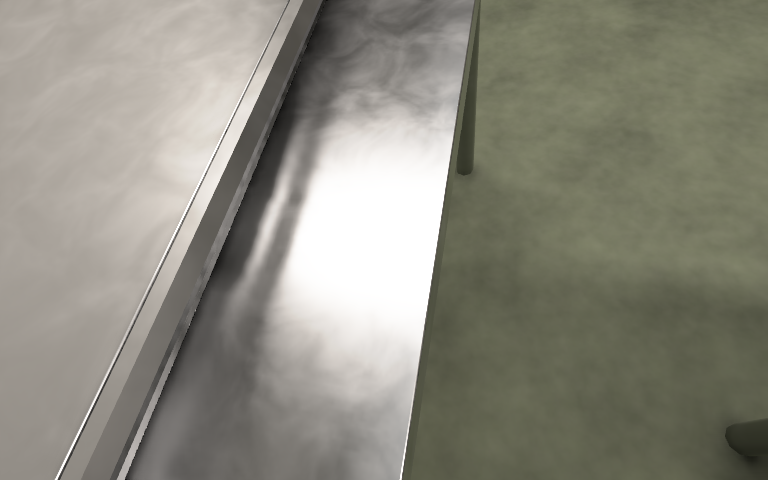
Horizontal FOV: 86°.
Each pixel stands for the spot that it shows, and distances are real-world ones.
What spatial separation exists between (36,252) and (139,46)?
23.7cm

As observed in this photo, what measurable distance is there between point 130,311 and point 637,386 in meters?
1.142

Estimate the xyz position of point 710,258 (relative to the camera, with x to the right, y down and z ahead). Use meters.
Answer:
(0.910, 0.052, 1.146)

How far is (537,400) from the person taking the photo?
1044 mm

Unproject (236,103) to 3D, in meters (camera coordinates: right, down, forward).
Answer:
(-0.127, -0.117, 0.354)

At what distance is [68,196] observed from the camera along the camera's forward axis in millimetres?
332

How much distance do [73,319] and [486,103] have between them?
1.527 metres

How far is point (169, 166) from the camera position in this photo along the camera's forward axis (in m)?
0.330

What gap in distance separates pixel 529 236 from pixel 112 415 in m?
1.205

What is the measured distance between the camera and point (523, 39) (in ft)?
5.566

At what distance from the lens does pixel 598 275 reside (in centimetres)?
117.3

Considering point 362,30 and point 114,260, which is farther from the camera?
point 362,30

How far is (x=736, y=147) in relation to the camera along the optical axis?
1299 millimetres

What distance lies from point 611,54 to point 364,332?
1739 millimetres

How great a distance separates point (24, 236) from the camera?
0.318m

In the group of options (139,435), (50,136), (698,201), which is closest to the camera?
(139,435)

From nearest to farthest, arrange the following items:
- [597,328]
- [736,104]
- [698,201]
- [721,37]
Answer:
[597,328] → [698,201] → [736,104] → [721,37]

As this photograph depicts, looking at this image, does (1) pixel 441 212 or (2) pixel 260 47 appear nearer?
(1) pixel 441 212

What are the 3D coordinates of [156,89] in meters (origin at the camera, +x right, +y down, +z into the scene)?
(-0.211, -0.140, 0.382)

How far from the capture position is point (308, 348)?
301 mm

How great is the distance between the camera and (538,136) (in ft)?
4.740

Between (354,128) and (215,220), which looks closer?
(215,220)
